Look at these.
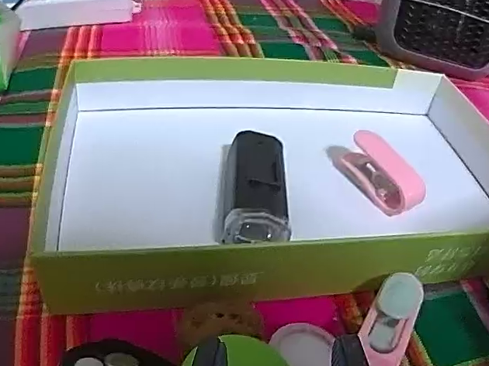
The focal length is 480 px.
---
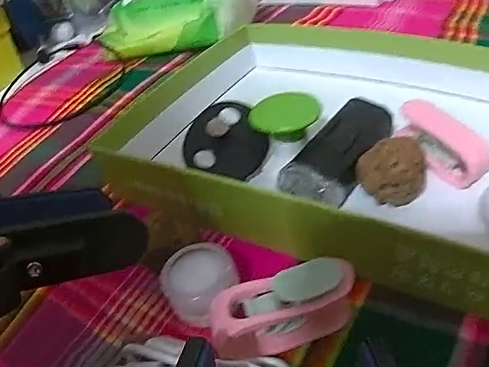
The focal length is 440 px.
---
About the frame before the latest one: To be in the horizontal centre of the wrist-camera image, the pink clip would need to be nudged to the left.
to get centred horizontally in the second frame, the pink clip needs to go left.
